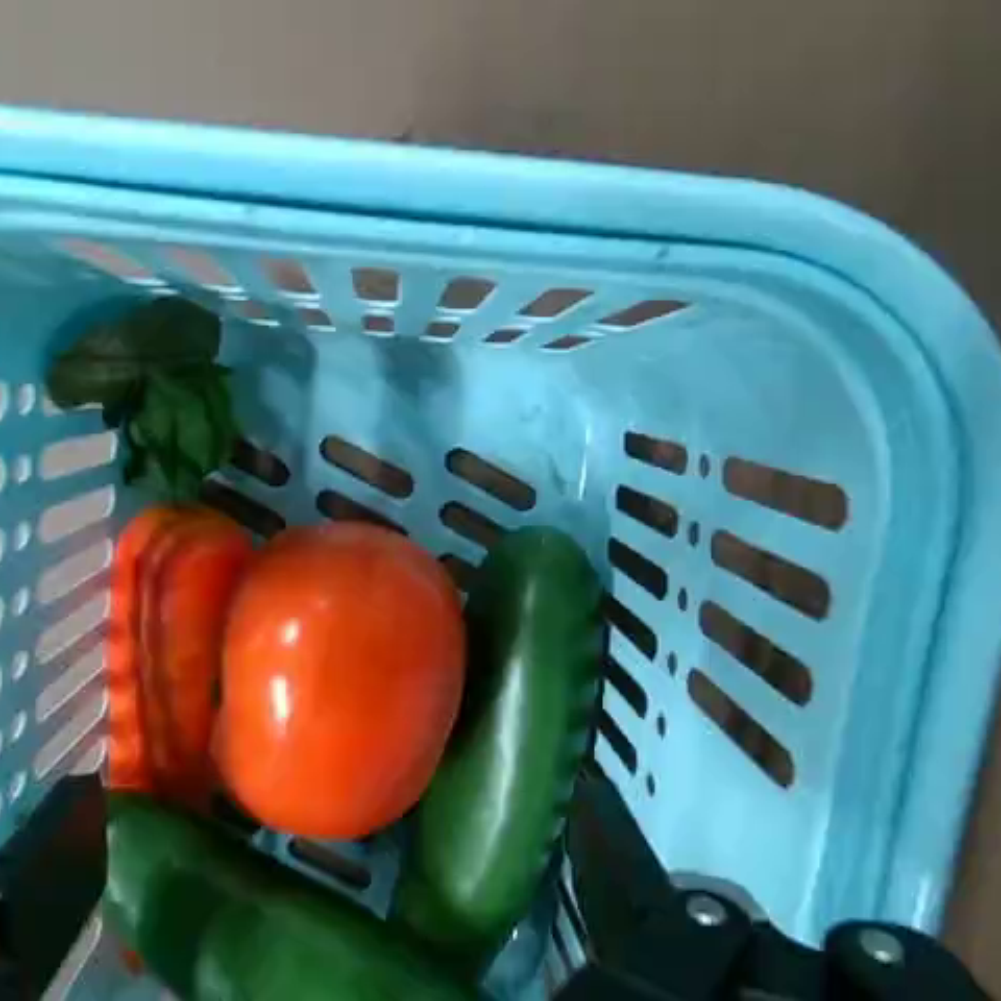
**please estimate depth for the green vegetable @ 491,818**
9.5 inches

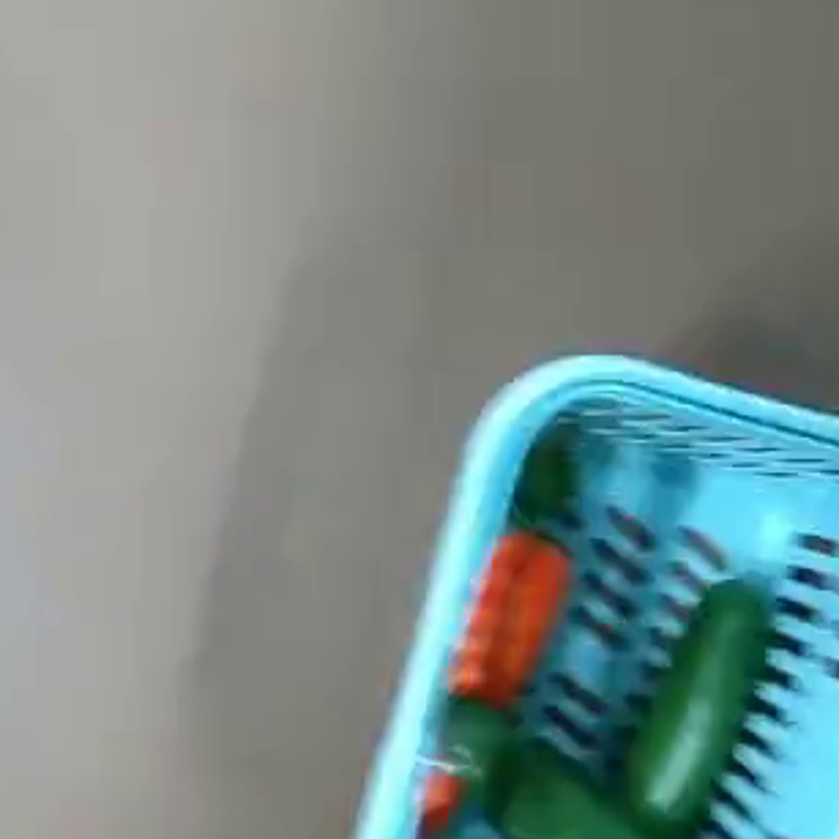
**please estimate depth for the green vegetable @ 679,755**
20.3 inches

